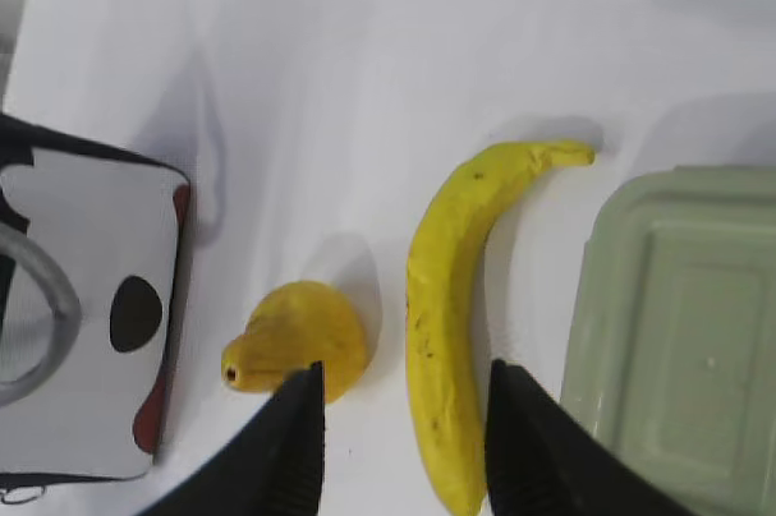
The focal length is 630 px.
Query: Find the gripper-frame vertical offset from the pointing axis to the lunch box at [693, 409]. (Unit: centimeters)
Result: Move 6.3 cm down.
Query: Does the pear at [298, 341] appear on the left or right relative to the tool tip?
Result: Should be left.
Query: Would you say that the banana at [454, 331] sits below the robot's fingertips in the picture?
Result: No.
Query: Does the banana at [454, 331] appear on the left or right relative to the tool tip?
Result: Should be right.
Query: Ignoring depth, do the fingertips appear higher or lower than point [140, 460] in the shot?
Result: The fingertips are higher in the shot.
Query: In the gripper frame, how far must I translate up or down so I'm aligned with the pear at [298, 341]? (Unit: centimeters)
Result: Move the gripper 10.2 cm down.
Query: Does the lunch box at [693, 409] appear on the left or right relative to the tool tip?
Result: Should be right.
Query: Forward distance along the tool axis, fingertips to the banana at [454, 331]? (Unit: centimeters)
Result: Roughly 18.0 cm ahead of the tips.
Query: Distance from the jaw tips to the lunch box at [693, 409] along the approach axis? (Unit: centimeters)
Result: Looks like 8.2 cm.
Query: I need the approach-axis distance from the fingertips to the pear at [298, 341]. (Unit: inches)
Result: 7.9 in ahead.
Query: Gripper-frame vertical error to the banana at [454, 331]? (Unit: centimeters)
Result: It's 8.6 cm down in the gripper's frame.
